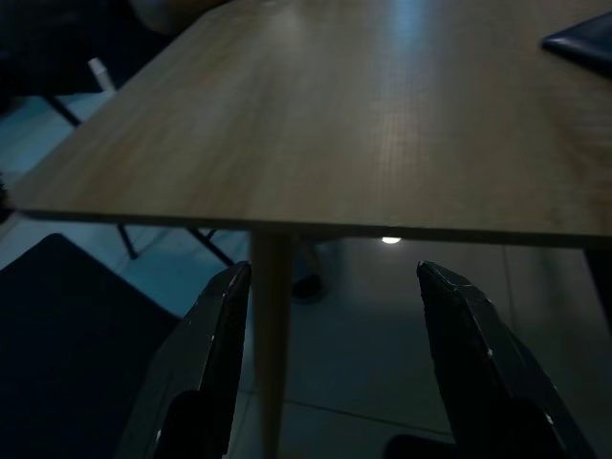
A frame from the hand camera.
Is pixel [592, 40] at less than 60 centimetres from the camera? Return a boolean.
True
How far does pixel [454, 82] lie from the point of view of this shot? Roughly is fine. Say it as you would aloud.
Twenty-eight centimetres
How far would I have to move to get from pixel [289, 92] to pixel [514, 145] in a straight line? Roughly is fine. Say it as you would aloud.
Seventeen centimetres
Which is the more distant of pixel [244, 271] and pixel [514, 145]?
Pixel [514, 145]
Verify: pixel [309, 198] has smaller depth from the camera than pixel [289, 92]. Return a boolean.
True
